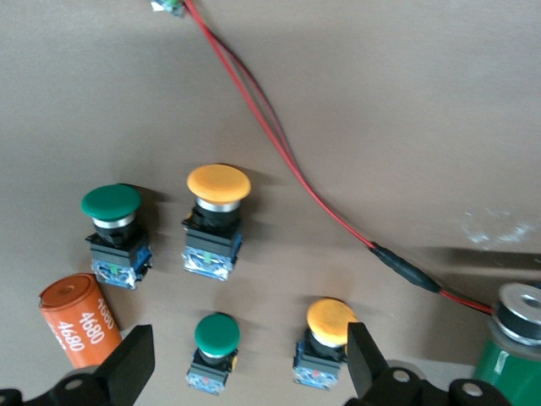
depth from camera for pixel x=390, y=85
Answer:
Approximately 18.2 centimeters
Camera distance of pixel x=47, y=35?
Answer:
Approximately 20.2 centimeters
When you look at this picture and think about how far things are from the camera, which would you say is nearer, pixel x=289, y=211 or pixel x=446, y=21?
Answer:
Pixel x=446, y=21
